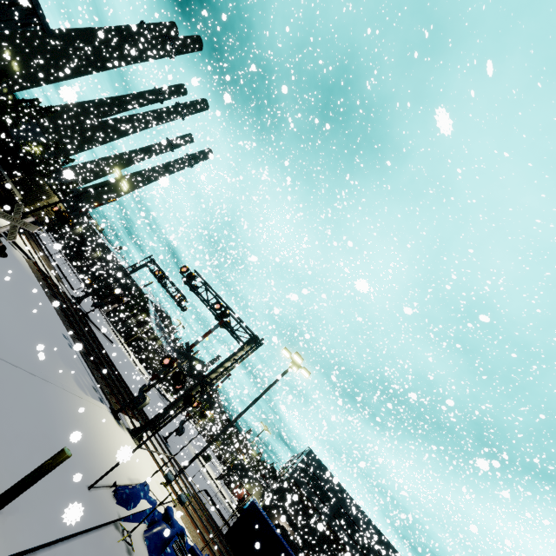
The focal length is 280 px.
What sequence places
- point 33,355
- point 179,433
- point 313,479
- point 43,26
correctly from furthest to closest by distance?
1. point 313,479
2. point 43,26
3. point 179,433
4. point 33,355

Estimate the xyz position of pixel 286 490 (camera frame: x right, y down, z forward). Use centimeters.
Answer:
(142, 3663, 4794)

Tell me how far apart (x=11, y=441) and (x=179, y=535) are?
31.5 ft

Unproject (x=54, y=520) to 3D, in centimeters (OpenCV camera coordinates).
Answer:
(-449, 488, 558)

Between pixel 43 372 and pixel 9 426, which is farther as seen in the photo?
pixel 43 372

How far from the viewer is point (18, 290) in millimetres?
14555

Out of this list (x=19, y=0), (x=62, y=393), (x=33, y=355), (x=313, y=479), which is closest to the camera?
(x=19, y=0)

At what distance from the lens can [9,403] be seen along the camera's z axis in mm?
6770

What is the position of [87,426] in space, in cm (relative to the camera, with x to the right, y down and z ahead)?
(-701, 548, 1022)

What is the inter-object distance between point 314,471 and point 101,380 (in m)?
46.5

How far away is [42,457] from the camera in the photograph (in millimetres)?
6566

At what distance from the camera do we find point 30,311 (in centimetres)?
1412

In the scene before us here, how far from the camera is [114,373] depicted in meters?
22.4

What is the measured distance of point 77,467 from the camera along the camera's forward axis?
25.4 ft

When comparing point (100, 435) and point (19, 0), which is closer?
point (19, 0)

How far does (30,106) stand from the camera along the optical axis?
7825 centimetres

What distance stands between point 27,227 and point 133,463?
11.4 metres

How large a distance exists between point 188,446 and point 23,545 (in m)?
42.5

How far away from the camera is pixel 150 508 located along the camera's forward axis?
10836 millimetres

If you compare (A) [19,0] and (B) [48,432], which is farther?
(B) [48,432]

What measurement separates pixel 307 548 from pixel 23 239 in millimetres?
55648

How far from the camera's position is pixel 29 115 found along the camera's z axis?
7894 cm

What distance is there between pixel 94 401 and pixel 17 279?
29.6 ft
